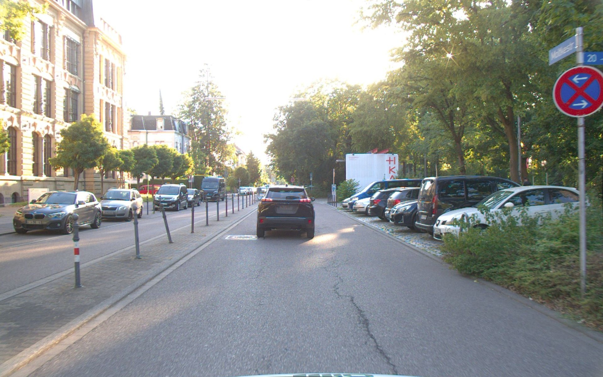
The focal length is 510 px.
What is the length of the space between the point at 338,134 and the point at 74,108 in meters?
39.0

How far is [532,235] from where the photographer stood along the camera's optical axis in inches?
319

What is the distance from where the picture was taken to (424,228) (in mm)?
15105

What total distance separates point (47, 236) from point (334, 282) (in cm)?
1264

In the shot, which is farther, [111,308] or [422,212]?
[422,212]

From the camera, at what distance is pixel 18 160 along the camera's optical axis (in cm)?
3920

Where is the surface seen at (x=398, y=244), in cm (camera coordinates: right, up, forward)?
(251, -155, 1387)

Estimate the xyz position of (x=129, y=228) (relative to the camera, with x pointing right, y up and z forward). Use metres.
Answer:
(-7.18, -1.65, 20.52)

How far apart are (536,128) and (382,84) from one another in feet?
59.1

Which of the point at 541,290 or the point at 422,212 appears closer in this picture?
the point at 541,290

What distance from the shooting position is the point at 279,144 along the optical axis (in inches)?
2718

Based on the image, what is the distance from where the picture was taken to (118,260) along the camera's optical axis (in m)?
10.4

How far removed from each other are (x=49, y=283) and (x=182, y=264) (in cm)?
256

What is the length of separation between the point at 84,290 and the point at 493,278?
6.48 metres

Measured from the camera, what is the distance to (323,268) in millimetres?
9762

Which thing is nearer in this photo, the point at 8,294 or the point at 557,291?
the point at 557,291

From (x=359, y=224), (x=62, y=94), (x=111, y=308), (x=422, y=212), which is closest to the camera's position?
(x=111, y=308)

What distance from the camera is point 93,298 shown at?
6.88 meters

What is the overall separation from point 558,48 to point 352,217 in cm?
2018

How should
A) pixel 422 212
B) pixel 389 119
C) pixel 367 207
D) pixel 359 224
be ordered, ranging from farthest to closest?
1. pixel 389 119
2. pixel 367 207
3. pixel 359 224
4. pixel 422 212

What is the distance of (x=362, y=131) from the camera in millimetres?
50321

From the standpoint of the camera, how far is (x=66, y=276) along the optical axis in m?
8.79

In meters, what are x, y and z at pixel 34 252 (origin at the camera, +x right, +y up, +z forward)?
(-6.90, -1.61, 12.87)
